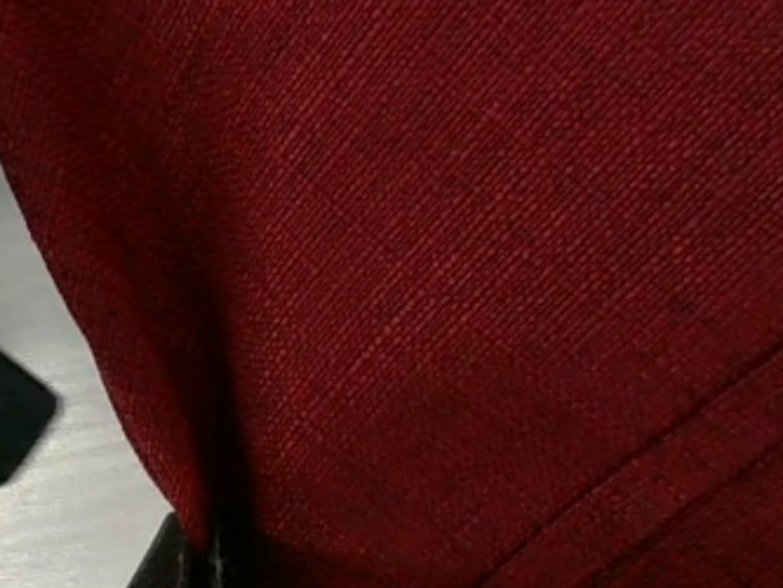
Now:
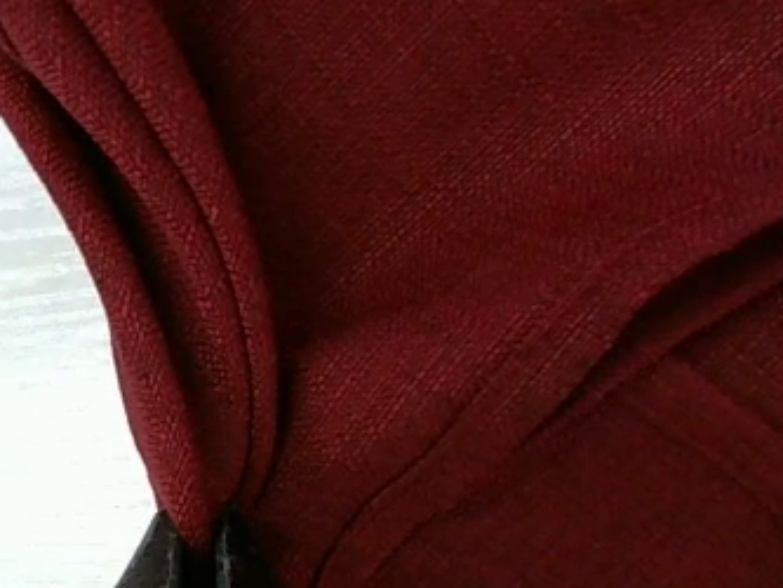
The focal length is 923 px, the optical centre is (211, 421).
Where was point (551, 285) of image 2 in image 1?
[347, 266]
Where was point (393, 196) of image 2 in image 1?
[200, 181]
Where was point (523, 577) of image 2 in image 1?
[385, 578]
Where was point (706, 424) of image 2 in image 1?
[563, 398]
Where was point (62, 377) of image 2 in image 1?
out of view
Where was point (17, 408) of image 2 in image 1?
out of view
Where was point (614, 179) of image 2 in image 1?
[413, 132]
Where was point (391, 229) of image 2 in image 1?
[202, 217]
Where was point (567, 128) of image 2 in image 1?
[361, 79]
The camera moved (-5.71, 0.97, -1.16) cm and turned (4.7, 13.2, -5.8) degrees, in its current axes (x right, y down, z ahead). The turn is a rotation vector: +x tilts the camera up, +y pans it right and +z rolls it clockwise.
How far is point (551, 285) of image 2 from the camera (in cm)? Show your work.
Match in image 1: (347, 266)
Lens distortion: small
Without the rotation = (347, 266) rotated by (-4.7, -13.2, 5.8) degrees = (144, 348)
Parallax in x = 144 - 551 = -407 px
Pixels from centre = 144 - 211 = -67 px
Depth = (focal length × move right - pixels from centre × move ahead) / parallax = (923 × (-5.71) - (-67) × (-1.16)) / (-407) = (-5270.33 - 77.72) / (-407) = -5348.05 / (-407) = 13.1 cm
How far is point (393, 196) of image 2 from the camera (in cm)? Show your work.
Match in image 1: (200, 181)
Lens distortion: small
Without the rotation = (200, 181) rotated by (-4.7, -13.2, 5.8) degrees = (6, 244)
Parallax in x = 6 - 393 = -387 px
Pixels from centre = 6 - 211 = -205 px
Depth = (focal length × move right - pixels from centre × move ahead) / parallax = (923 × (-5.71) - (-205) × (-1.16)) / (-387) = (-5270.33 - 237.8) / (-387) = -5508.13 / (-387) = 14.2 cm
